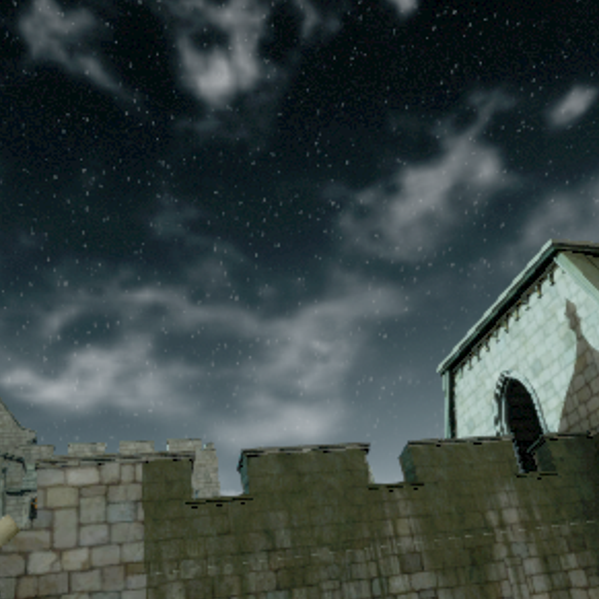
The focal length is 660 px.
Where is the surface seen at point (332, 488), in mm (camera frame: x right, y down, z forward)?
(622, 3438, 11513)

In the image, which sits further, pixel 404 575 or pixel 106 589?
pixel 404 575

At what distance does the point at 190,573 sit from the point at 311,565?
1.96m

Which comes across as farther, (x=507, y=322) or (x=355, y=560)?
(x=507, y=322)

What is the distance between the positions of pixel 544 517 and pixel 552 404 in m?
3.55

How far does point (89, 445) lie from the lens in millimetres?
46966

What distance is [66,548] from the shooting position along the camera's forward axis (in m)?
10.1

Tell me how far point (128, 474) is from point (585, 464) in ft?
29.9

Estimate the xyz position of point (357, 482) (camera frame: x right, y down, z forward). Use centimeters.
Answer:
(108, 338, 1167)

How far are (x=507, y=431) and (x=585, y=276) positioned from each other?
200 inches

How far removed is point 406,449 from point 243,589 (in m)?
4.10

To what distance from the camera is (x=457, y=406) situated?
19.3 metres

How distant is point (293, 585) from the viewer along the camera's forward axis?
10.4 m

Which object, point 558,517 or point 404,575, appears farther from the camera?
point 558,517

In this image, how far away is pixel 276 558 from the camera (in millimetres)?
10608

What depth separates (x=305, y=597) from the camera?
407 inches

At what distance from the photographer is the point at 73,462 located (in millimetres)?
10830

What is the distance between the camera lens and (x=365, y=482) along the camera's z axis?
38.4 feet

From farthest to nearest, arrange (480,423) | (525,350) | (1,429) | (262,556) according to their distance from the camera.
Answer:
1. (1,429)
2. (480,423)
3. (525,350)
4. (262,556)

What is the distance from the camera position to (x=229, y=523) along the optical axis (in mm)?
10773

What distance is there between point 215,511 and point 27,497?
35385 millimetres

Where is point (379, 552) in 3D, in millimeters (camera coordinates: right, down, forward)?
(1424, 4480, 11023)

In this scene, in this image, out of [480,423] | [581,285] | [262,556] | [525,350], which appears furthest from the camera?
[480,423]
